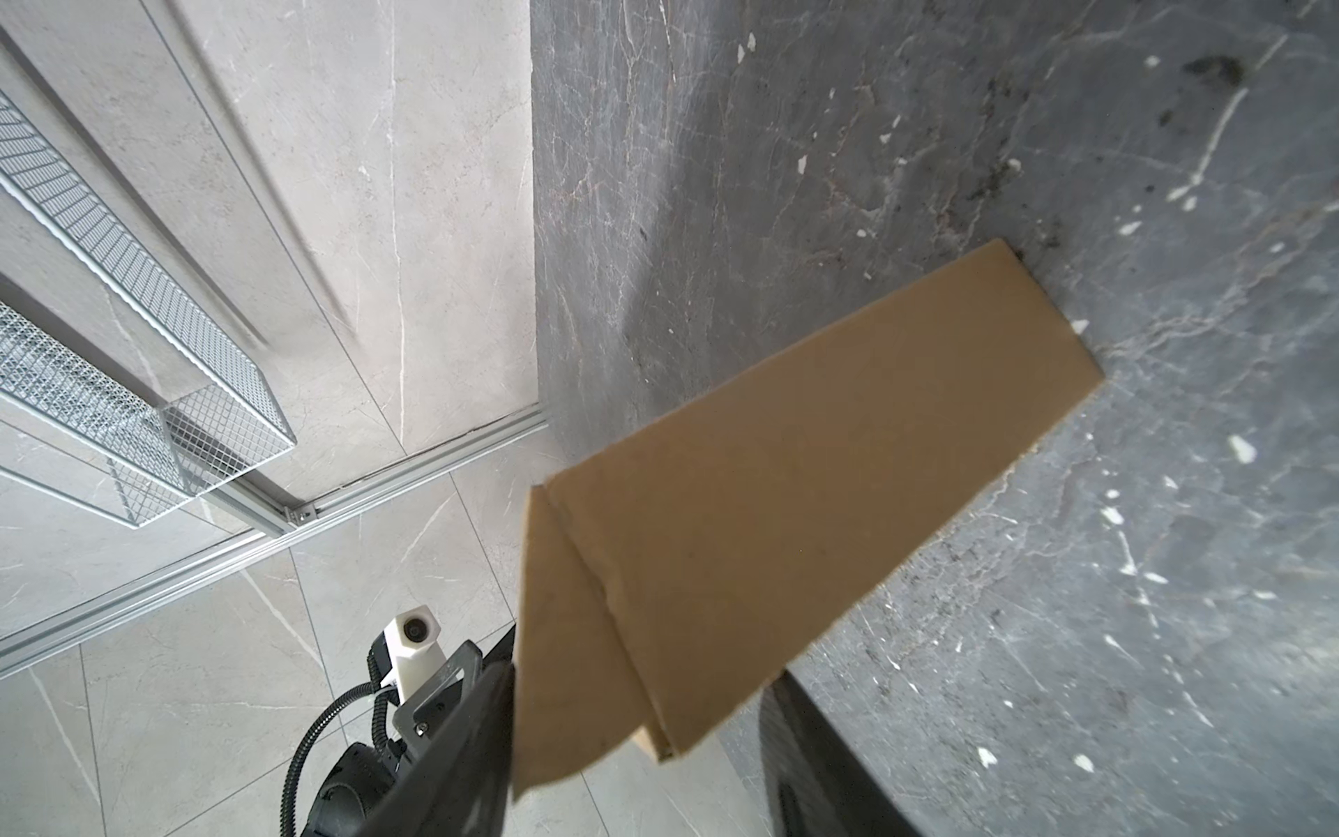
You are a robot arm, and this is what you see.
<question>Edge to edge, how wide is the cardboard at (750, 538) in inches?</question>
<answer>2.0 inches</answer>
